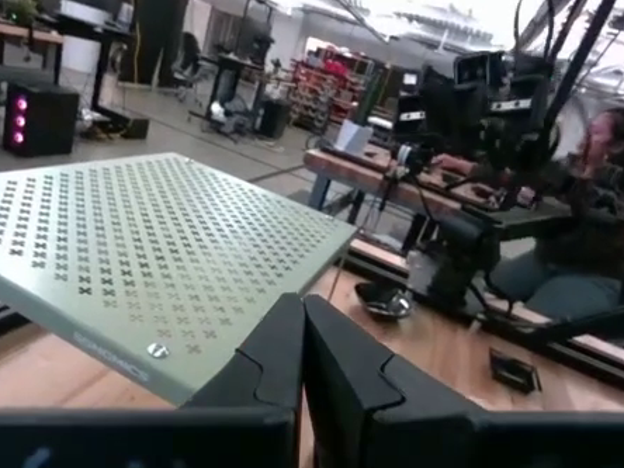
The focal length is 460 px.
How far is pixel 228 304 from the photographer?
0.246 m

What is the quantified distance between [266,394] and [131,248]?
23.2 centimetres

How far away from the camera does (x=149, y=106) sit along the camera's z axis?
174.73 inches

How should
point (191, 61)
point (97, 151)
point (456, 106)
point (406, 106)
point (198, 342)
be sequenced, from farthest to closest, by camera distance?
point (191, 61) → point (97, 151) → point (406, 106) → point (456, 106) → point (198, 342)

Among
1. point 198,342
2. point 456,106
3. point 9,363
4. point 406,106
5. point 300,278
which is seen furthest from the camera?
point 406,106

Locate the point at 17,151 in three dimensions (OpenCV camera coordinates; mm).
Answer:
(-1900, -537, 2753)

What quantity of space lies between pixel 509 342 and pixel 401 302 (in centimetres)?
18.3

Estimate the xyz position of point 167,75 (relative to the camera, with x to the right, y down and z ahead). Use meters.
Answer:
(-1.485, -1.631, 4.560)

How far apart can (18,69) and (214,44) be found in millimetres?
2087

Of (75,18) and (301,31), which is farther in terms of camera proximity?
(301,31)

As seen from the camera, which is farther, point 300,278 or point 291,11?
point 291,11

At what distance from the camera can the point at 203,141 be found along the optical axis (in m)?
4.084

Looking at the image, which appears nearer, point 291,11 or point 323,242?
point 323,242

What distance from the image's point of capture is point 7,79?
2820 millimetres

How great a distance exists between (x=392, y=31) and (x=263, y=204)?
473.0 centimetres

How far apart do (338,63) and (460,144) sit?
14.212ft

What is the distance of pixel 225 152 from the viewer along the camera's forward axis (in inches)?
155.39

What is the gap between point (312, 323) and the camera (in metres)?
0.089

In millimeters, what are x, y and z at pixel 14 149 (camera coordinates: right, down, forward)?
(-1921, -547, 2755)

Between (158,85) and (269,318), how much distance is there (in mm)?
4959

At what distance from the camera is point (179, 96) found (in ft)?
15.286

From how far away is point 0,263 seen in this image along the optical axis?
206 millimetres

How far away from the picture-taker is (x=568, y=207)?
812mm
